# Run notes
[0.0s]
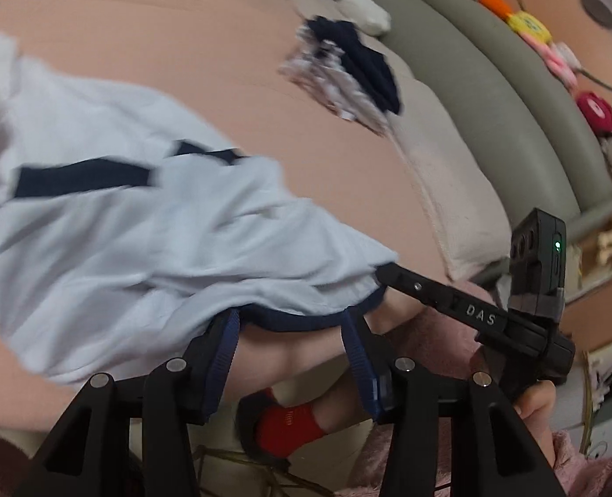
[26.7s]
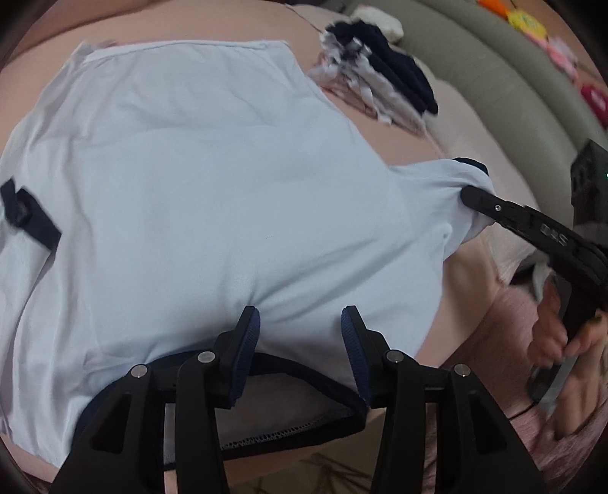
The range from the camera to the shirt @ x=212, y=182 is 143 mm.
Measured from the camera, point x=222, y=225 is 134 mm away.
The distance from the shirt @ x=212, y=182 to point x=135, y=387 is 128 mm.
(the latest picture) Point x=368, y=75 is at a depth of 248 mm.
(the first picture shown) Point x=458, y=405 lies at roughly 66 mm from the camera.
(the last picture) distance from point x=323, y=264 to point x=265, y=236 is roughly 38 mm
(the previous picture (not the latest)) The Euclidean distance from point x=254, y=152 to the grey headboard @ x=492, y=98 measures 914 mm.
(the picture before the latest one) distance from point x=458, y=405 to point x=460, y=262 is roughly 408 mm
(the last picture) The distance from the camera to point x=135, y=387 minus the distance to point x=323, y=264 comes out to -89 mm.
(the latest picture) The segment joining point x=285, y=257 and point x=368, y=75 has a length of 292 mm.
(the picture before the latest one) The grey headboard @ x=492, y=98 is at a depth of 665 mm.
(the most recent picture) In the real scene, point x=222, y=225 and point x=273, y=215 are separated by 32 mm, point to point.
